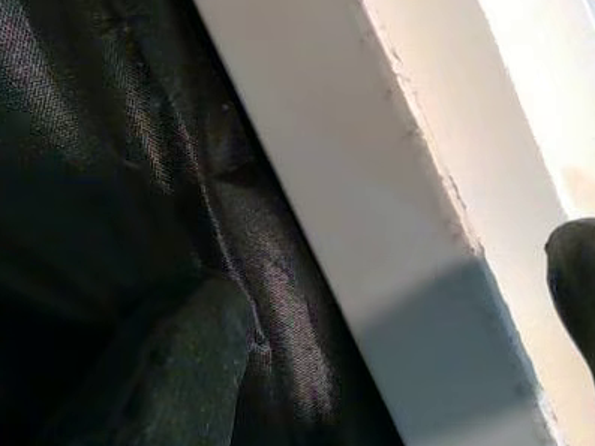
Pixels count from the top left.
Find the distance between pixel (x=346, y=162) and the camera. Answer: approx. 0.107 metres
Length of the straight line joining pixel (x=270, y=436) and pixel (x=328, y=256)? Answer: approx. 0.034 metres
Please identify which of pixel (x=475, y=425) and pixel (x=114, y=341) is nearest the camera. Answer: pixel (x=114, y=341)
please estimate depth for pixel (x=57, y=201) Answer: approx. 0.092 metres
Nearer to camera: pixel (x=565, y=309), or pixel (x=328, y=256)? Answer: pixel (x=565, y=309)
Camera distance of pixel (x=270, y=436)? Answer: approx. 0.113 metres
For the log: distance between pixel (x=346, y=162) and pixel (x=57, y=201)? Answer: approx. 0.047 metres
